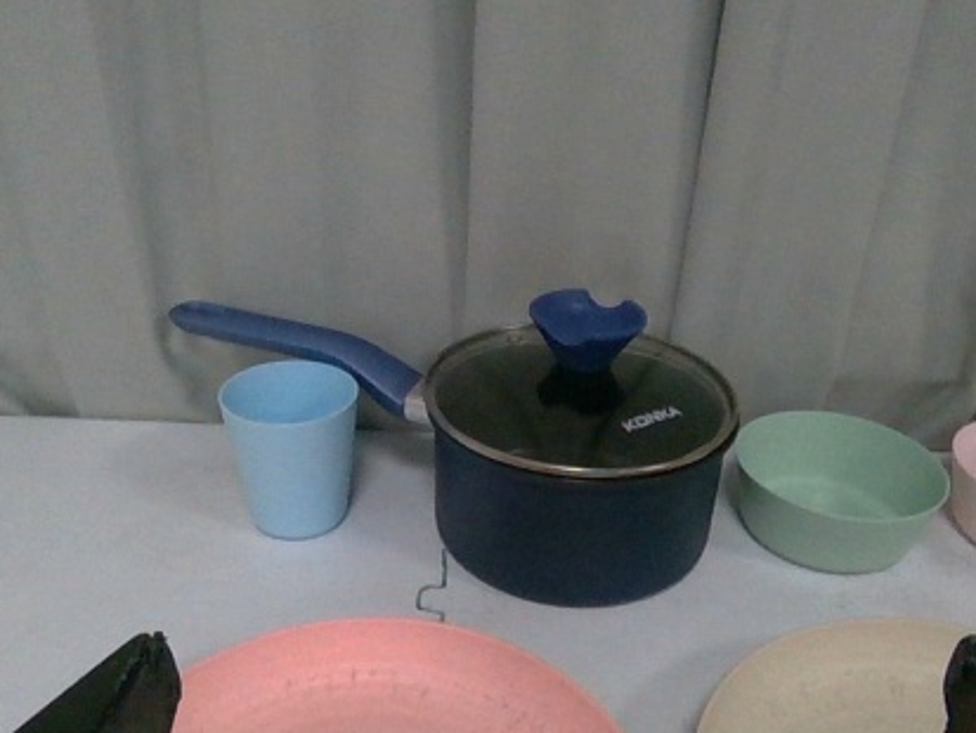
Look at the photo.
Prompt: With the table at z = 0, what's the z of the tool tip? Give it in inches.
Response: 10.5 inches.

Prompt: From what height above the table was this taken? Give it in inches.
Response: 13.4 inches.

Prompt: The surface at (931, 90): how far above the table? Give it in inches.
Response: 9.5 inches.

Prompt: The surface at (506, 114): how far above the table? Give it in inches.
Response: 8.9 inches.

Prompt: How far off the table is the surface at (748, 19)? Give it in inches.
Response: 10.9 inches.

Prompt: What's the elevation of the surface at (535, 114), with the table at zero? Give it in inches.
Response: 8.9 inches.

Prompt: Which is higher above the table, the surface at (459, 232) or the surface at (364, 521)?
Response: The surface at (459, 232).

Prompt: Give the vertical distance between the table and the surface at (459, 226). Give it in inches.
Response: 6.2 inches.

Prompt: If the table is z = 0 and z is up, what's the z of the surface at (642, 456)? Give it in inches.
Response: 3.7 inches.

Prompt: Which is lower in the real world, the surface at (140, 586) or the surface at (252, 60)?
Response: The surface at (140, 586).

